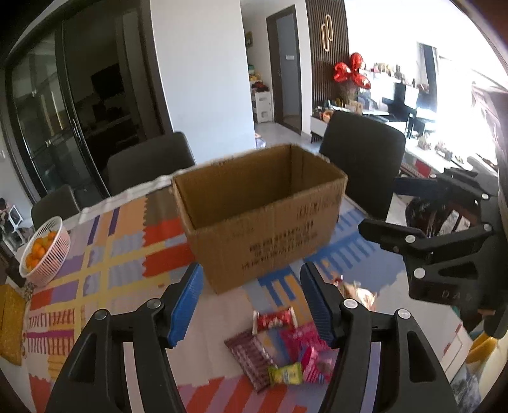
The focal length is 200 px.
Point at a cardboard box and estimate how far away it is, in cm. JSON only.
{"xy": [256, 211], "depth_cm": 21.6}
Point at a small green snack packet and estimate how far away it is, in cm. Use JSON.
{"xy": [288, 375], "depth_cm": 17.9}
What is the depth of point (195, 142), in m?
1.312
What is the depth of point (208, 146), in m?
1.369
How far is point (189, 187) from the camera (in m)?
0.318
